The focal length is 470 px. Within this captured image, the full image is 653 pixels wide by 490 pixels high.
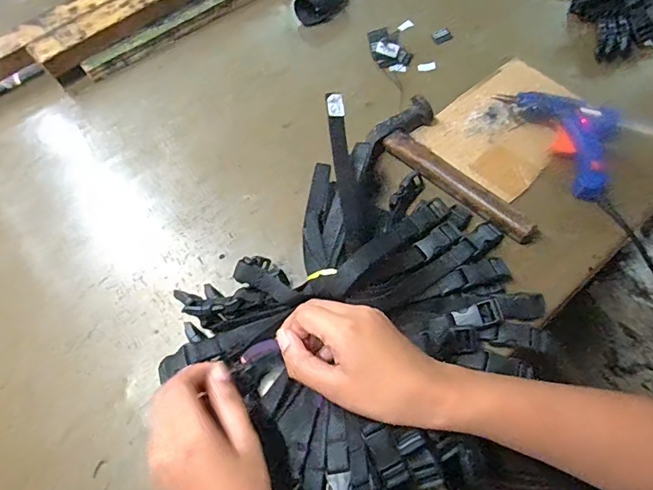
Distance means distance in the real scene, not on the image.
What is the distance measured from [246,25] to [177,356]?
42.4 centimetres

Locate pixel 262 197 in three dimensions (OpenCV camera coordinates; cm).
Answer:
(-6.2, -4.8, 48.0)

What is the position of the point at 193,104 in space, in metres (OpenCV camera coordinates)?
(-0.145, -0.158, 0.540)

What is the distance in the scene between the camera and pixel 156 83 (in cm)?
55.8

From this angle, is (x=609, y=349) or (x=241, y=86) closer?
(x=241, y=86)

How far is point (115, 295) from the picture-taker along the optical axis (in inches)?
17.63

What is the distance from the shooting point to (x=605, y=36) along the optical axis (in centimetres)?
50.1

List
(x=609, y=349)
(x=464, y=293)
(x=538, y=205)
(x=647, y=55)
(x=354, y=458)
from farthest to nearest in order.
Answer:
(x=609, y=349) → (x=647, y=55) → (x=538, y=205) → (x=464, y=293) → (x=354, y=458)

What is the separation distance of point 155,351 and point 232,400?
12.0 cm

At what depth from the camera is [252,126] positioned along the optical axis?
524 mm

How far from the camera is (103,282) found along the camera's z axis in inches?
17.98

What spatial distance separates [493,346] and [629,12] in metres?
0.425

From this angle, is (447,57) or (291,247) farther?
(447,57)

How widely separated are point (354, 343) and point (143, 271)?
0.786ft

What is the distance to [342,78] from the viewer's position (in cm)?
54.4

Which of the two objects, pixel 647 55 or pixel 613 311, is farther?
pixel 613 311

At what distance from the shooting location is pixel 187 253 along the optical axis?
0.458m

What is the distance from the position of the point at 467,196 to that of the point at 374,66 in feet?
0.707

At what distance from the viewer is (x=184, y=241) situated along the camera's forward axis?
465 millimetres

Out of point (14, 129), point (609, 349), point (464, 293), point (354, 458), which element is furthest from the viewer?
point (609, 349)

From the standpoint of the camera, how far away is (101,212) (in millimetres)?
497

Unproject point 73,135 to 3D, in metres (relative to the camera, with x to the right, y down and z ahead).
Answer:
(-0.275, -0.122, 0.546)

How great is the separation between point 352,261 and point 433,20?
37.6 cm
